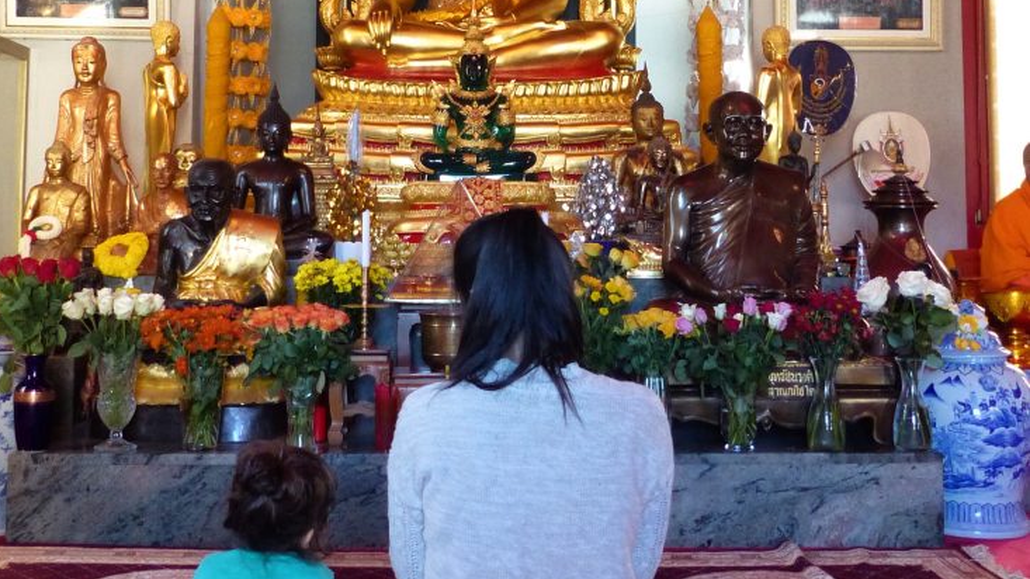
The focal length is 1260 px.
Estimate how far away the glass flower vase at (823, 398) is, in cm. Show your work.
Opposite edges: (825, 356), (825, 452)
Actual size: about 28.9 cm
Size in the image = 452 - 356 = 96 px
Depth = focal length * actual size / size in the image = 1260 * 28.9 / 96 = 379.3 cm
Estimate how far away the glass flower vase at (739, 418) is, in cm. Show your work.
Opposite edges: (739, 393), (739, 452)
Actual size: about 17.7 cm
Size in the image = 452 - 393 = 59 px
Depth = focal length * actual size / size in the image = 1260 * 17.7 / 59 = 378.0 cm
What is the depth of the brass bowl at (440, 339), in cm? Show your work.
Opposite edges: (439, 311), (439, 373)
Actual size: about 20.6 cm
Size in the image = 373 - 311 = 62 px
Depth = focal length * actual size / size in the image = 1260 * 20.6 / 62 = 418.6 cm
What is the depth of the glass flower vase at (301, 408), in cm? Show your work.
Opposite edges: (302, 377), (298, 448)
Actual size: about 20.9 cm
Size in the image = sqrt((302 - 298)^2 + (448 - 377)^2) = 71 px
Depth = focal length * actual size / size in the image = 1260 * 20.9 / 71 = 370.9 cm
